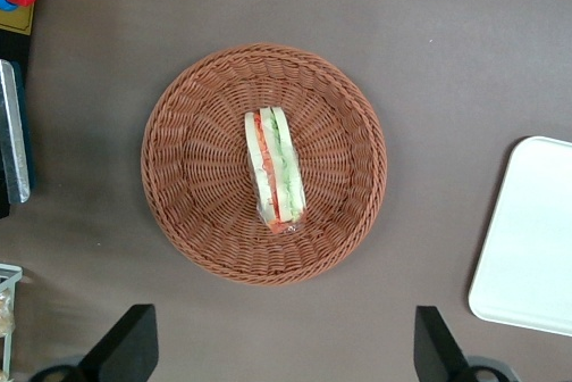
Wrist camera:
Distance from the fingertips to the basket at pixel (x=183, y=159): 440 mm.
